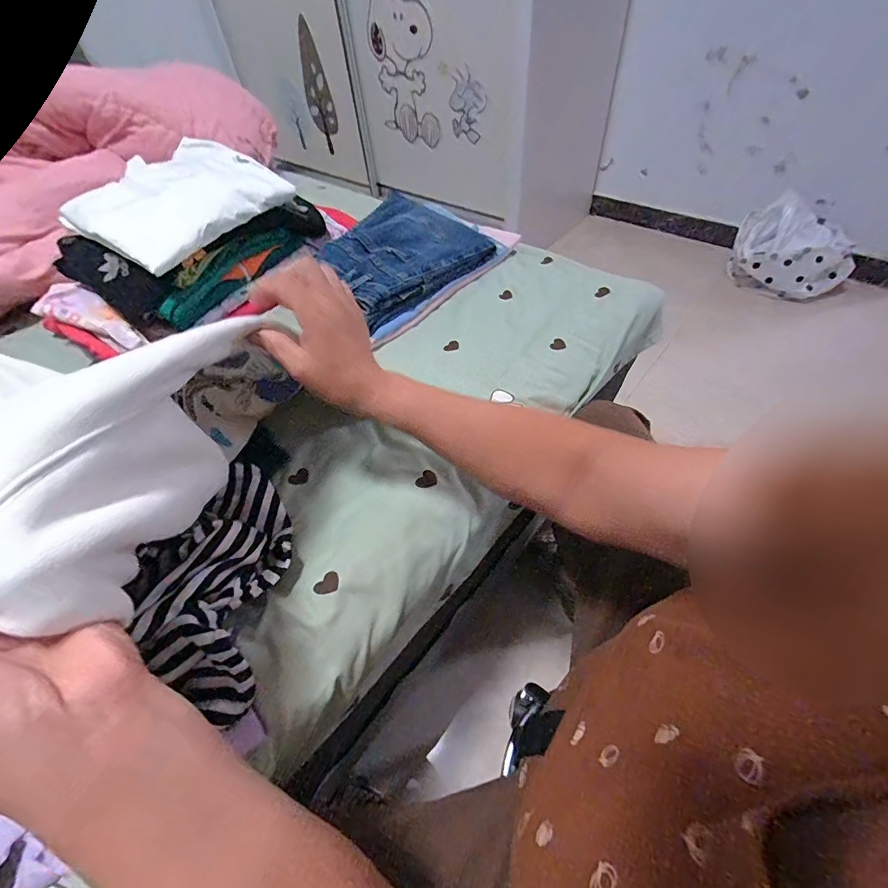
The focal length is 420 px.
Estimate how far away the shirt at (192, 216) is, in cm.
67.8
